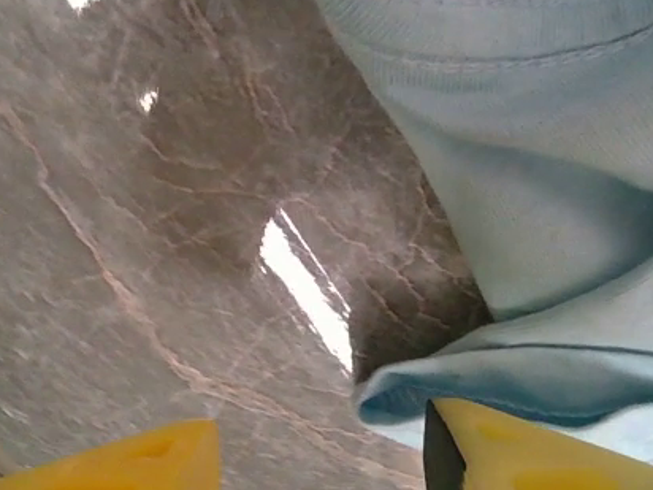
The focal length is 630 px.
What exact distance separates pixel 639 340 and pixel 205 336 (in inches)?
2.91

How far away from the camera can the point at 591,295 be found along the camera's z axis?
9.7cm

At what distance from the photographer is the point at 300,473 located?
5.44 inches

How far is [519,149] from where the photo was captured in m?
0.09

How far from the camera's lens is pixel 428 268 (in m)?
0.11

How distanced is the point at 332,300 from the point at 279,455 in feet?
0.14

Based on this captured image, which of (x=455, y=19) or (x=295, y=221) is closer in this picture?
(x=455, y=19)

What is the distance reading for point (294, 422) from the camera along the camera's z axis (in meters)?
0.13

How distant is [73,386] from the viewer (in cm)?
12.5

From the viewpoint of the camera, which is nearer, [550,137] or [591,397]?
[550,137]

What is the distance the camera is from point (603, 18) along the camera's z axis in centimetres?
8.0

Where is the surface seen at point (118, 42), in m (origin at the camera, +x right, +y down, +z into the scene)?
(-0.030, -0.029, 0.087)

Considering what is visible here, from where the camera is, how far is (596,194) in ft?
0.29

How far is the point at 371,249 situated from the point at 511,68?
0.04 meters

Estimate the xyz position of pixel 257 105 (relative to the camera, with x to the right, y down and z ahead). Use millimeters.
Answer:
(-10, -21, 93)

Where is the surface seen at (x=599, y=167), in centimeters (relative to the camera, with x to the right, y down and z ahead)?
(3.8, -1.1, 8.6)

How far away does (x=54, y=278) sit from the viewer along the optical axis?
0.361 ft

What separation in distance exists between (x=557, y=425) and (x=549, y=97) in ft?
0.19

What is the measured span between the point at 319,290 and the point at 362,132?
3.1 centimetres

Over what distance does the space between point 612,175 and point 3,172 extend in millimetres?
93
